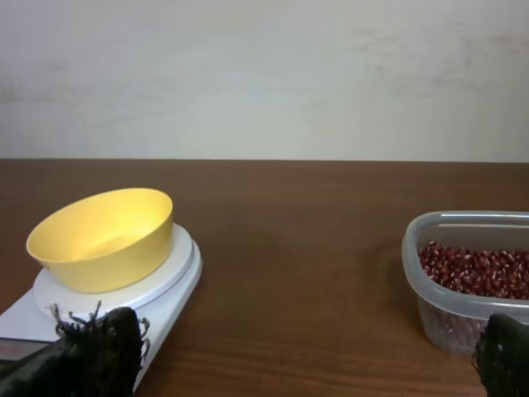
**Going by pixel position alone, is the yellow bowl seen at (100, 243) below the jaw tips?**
no

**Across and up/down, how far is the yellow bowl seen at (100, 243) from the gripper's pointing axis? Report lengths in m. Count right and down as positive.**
[-0.220, 0.122]

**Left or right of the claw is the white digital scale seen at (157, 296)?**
left

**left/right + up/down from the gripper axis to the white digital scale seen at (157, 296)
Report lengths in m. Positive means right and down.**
[-0.139, 0.137]

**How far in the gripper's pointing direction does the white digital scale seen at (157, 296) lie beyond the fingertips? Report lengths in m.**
0.175

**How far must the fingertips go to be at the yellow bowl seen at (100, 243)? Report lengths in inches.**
13.6

